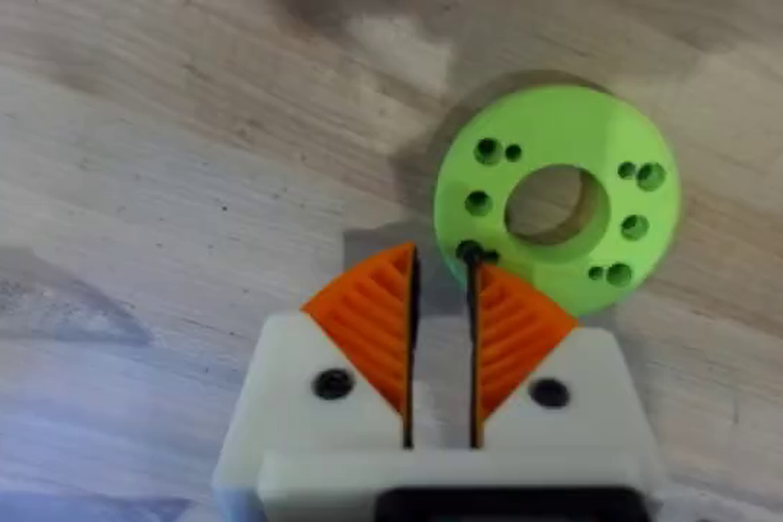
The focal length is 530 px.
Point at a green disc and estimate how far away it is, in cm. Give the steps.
Pixel: (563, 125)
Opposite edges: (446, 158), (673, 230)
Apparent span = √((673 − 446)² + (230 − 158)²) = 238 px
True span ≈ 8.9 cm
Depth = focal length × true span / apparent span = 530 × 8.9 / 238 = 19.8 cm
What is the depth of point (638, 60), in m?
0.198
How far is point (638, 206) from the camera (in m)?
0.194
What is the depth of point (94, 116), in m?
0.208
